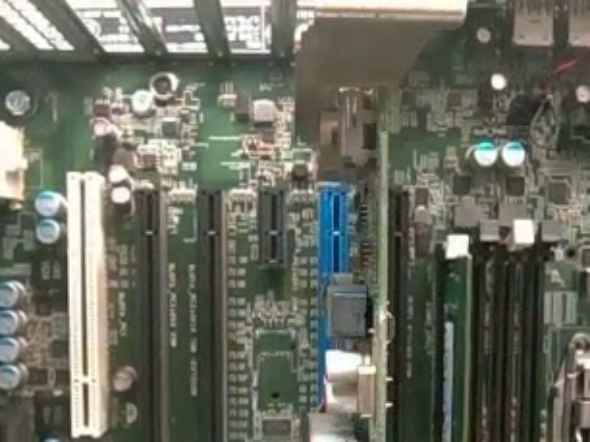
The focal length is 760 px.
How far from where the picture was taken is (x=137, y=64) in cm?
26.4

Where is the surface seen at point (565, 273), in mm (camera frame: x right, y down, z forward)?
(94, 18, 262)

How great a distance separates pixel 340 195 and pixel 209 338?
0.065 m

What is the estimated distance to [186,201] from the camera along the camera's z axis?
0.853 feet

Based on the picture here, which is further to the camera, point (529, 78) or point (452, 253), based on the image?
point (529, 78)

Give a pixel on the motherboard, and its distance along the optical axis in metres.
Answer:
(257,331), 0.258 metres

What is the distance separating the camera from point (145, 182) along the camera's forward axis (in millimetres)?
260

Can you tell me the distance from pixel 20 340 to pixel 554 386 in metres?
0.183

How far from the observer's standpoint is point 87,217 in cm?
24.6

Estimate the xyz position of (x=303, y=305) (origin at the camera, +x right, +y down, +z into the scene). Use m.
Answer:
(0.003, 0.029, 0.259)

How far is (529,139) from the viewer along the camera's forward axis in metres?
0.264

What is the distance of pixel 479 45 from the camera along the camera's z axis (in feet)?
0.863

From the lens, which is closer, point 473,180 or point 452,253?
point 452,253

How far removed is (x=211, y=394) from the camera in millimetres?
254

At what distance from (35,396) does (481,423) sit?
15.2 cm

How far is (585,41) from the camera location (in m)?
0.251

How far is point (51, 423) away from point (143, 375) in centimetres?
3.5
